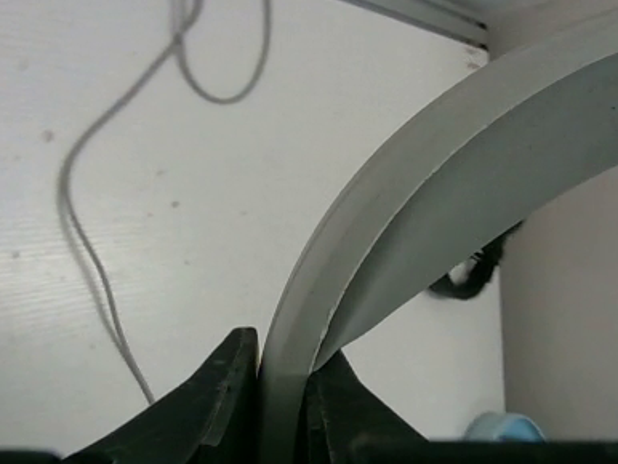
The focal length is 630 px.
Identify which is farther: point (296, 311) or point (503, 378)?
point (503, 378)

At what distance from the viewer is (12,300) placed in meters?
0.395

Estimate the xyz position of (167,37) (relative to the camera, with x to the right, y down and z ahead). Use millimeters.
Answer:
(-111, -151, 496)

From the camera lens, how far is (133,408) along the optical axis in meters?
0.453

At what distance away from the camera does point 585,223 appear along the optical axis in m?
0.874

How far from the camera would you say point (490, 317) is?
2.791 ft

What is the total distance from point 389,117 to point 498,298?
0.330 m

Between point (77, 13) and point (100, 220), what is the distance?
144 mm

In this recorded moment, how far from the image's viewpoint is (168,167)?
0.489 meters

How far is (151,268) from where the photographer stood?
47.2 centimetres

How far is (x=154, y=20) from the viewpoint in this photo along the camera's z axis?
48.9 cm

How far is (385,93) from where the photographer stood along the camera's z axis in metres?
0.701

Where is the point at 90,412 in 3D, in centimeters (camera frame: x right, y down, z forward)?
(-15.3, 12.6, 42.8)

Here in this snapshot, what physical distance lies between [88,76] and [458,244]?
380mm

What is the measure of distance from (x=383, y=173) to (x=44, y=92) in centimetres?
37.3

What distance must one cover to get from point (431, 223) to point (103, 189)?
1.195 feet

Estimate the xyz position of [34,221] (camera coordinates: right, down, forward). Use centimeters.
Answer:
(-18.1, -0.7, 41.0)

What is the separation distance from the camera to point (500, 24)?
0.924m

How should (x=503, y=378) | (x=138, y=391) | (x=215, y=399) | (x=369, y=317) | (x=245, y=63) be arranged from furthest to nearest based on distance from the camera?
(x=503, y=378) → (x=245, y=63) → (x=138, y=391) → (x=369, y=317) → (x=215, y=399)

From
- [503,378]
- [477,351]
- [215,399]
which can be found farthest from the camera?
[503,378]

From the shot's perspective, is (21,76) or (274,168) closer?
(21,76)

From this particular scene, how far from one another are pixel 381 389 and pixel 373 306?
0.565 meters

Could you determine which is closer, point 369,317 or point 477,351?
point 369,317
